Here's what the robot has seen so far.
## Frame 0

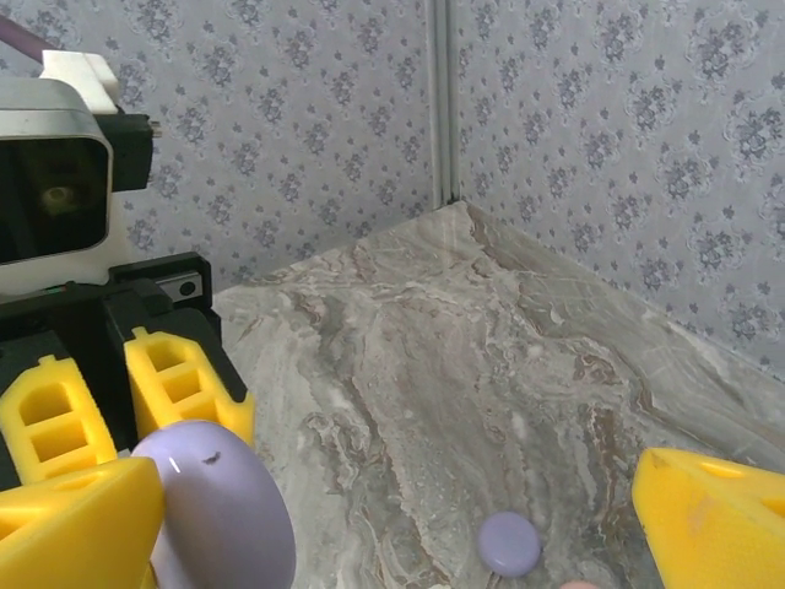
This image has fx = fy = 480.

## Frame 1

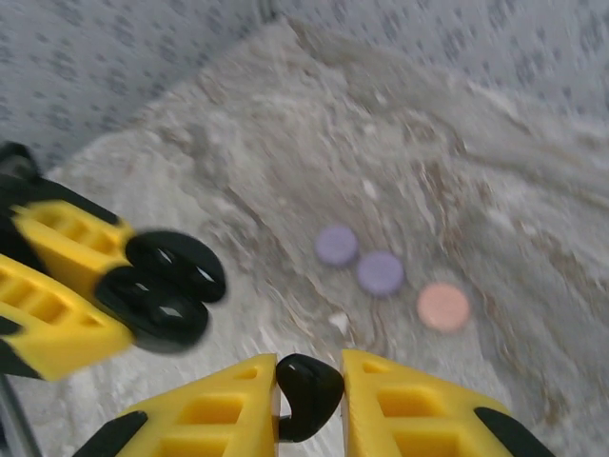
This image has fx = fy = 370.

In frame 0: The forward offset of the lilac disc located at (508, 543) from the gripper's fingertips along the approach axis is 7.4 in.
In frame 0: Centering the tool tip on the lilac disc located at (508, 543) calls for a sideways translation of 3.5 in right.
